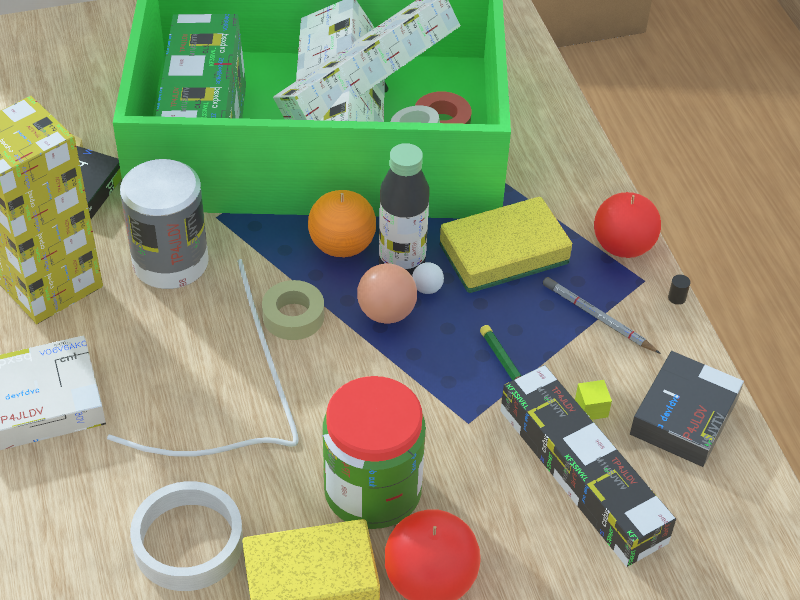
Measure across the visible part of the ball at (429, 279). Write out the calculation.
Real size: about 3.0 cm
Edge pixels: (423, 263), (434, 292)
Size in pixels = sqrt((434 - 423)^2 + (292 - 263)^2) = 31 px
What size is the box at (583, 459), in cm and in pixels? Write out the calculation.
Real size: about 19.3 cm
Edge pixels: (518, 378), (656, 549)
Size in pixels = sqrt((656 - 518)^2 + (549 - 378)^2) = 220 px
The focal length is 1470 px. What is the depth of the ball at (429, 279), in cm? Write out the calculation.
Depth = focal length * real size / size in pixels = 1470 * 3.0 / 31 = 142.3 cm
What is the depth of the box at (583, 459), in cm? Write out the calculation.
Depth = focal length * real size / size in pixels = 1470 * 19.3 / 220 = 129.0 cm
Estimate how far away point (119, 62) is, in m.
1.64
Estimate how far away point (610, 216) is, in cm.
142.5
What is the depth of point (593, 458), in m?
1.25
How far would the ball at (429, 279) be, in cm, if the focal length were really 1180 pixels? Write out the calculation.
Depth = focal length * real size / size in pixels = 1180 * 3.0 / 31 = 114.2 cm
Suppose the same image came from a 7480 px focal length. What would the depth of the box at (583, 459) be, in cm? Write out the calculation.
Depth = focal length * real size / size in pixels = 7480 * 19.3 / 220 = 656.2 cm
